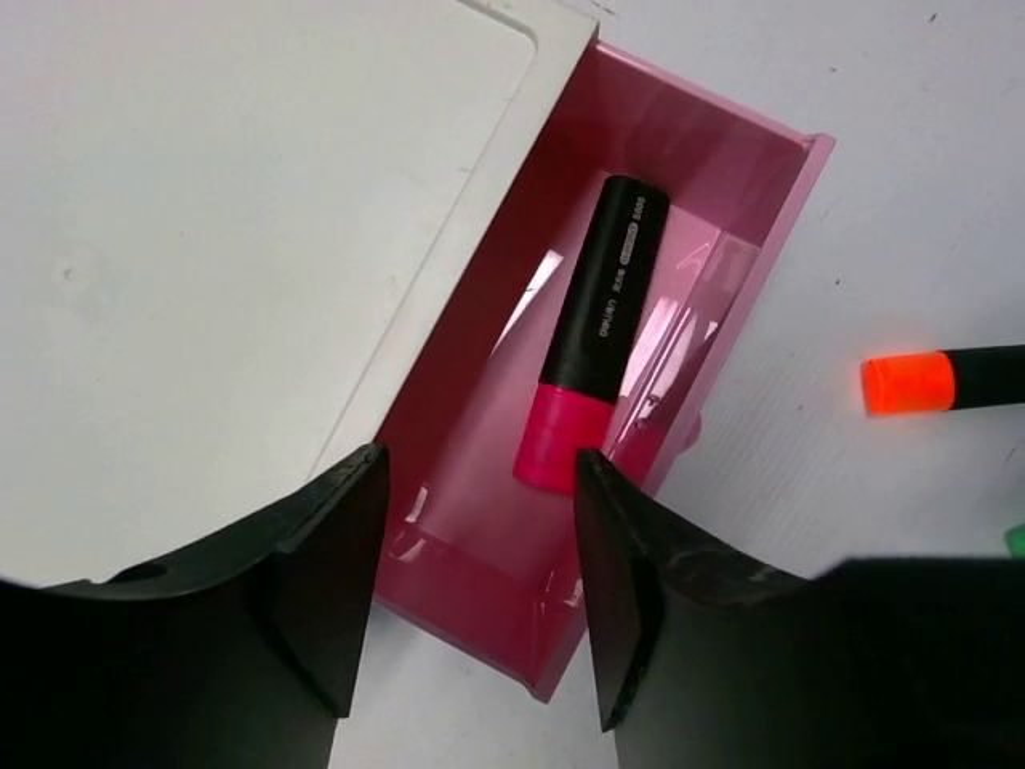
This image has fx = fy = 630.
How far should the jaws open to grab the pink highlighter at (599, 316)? roughly 0.026 metres
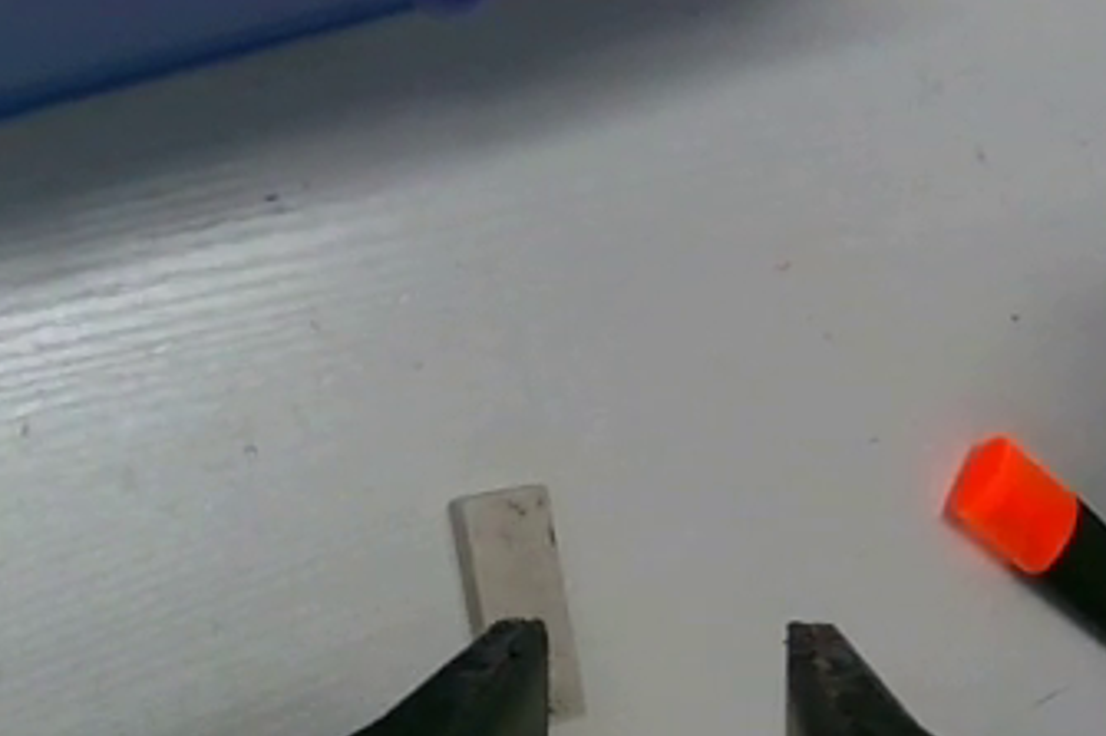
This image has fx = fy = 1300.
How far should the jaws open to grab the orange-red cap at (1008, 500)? roughly 0.037 metres
